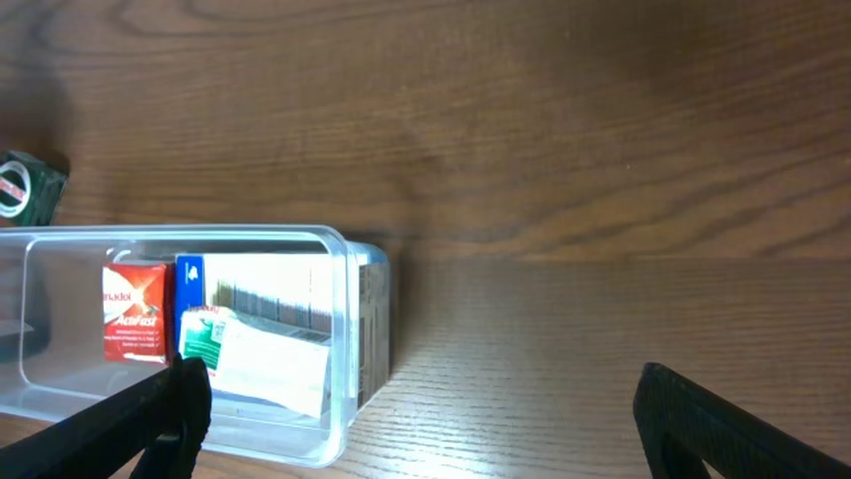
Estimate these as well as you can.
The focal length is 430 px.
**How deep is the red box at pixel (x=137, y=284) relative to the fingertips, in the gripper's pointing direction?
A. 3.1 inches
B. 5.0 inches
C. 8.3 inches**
C. 8.3 inches

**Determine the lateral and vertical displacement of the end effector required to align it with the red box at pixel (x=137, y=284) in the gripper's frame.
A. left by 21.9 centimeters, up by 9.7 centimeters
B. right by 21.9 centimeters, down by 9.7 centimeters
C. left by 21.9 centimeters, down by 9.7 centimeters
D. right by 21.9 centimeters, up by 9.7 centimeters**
C. left by 21.9 centimeters, down by 9.7 centimeters

